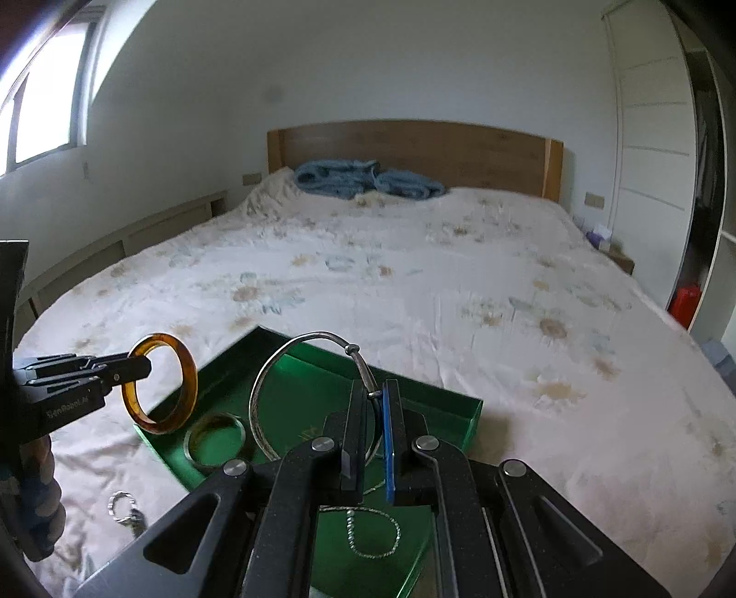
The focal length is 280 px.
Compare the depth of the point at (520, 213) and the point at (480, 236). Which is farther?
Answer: The point at (520, 213).
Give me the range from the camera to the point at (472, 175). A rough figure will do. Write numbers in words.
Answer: One hundred forty-two centimetres.
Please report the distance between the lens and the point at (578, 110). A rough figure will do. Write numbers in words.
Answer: One hundred eight centimetres.
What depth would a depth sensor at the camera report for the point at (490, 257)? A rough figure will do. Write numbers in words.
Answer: Seventy centimetres.
